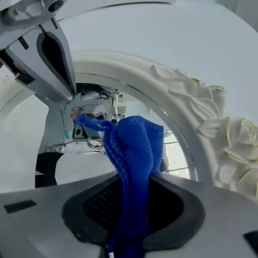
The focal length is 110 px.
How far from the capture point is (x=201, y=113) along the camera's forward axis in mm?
99

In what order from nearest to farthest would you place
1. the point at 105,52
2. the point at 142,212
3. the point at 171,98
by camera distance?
the point at 142,212 < the point at 171,98 < the point at 105,52

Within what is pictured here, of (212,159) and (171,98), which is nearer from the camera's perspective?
(212,159)

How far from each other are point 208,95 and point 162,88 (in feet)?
0.186

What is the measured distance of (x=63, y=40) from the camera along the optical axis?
103 mm

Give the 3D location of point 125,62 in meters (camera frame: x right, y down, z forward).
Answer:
(-0.007, -0.108, 0.153)

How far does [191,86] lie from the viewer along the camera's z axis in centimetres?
10.8

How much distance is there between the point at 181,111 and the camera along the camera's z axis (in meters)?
0.114

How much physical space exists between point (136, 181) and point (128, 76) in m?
0.145

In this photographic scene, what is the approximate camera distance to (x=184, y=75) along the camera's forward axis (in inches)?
4.70

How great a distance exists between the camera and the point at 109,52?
0.563ft

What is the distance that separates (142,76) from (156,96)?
0.112 feet

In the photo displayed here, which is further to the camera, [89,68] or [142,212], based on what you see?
[89,68]

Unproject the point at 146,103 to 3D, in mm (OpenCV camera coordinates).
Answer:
(29, -42, 174)

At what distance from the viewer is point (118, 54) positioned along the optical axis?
16.5cm

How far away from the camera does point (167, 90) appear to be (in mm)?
123

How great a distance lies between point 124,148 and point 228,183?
10.4cm

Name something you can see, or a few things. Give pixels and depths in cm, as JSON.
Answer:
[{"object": "blue cloth", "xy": [134, 144], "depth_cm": 9.3}]
